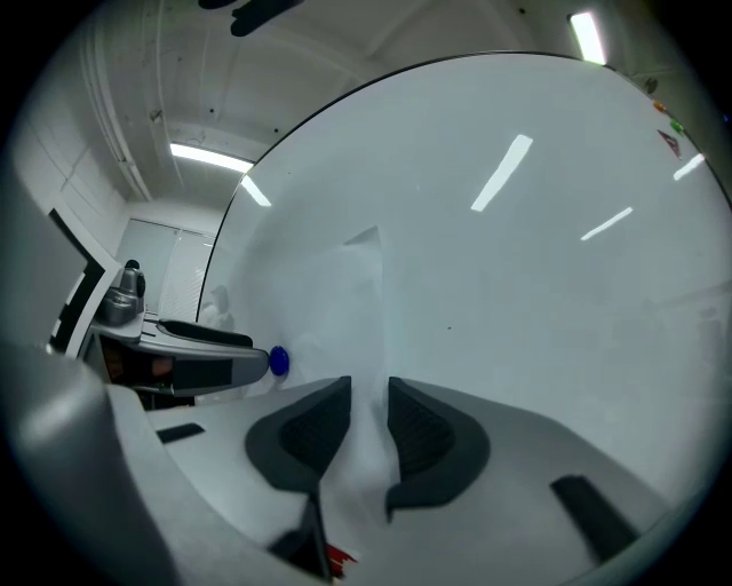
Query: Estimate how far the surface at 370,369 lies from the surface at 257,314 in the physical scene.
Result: Approximately 17.3 centimeters
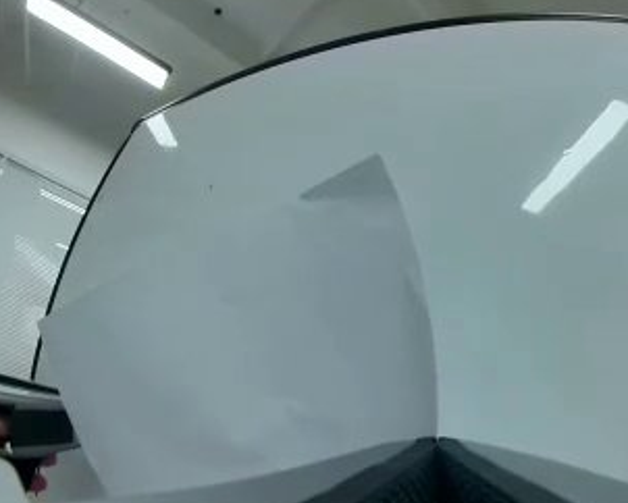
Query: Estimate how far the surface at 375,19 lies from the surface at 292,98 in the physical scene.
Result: Approximately 256.1 centimeters
